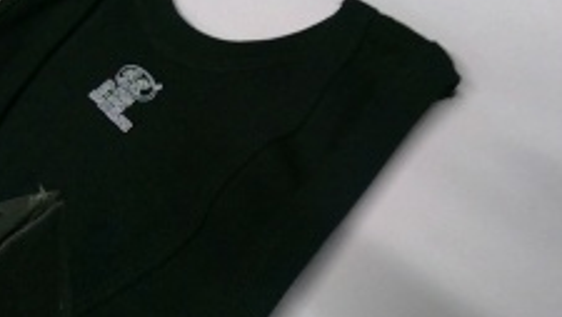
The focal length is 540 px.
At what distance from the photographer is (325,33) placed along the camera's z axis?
0.653 ft

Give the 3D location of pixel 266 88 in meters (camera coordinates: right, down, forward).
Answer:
(-0.005, -0.025, 0.194)

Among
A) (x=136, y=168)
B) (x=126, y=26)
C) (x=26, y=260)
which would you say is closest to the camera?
(x=26, y=260)

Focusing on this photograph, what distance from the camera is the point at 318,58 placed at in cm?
19.5

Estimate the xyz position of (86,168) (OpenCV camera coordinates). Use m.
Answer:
(-0.072, 0.004, 0.199)

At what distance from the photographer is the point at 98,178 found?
19.6 centimetres

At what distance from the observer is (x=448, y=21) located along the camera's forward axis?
0.19 metres

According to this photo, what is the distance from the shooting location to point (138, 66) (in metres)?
0.22

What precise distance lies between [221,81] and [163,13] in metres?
0.05

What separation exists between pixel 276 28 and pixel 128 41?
6.3 cm

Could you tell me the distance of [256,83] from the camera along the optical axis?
0.645 ft

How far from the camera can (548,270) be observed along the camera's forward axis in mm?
145

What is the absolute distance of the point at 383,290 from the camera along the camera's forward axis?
15.4 cm

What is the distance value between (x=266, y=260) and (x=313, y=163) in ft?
0.11

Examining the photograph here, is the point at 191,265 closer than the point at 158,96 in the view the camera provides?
Yes

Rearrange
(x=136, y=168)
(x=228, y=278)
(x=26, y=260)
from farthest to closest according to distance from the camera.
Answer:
(x=136, y=168) → (x=228, y=278) → (x=26, y=260)

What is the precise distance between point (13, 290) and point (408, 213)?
0.12 meters

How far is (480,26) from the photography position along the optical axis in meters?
0.19

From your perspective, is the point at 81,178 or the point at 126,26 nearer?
the point at 81,178

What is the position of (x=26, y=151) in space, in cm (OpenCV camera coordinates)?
(-10.0, -0.3, 21.2)
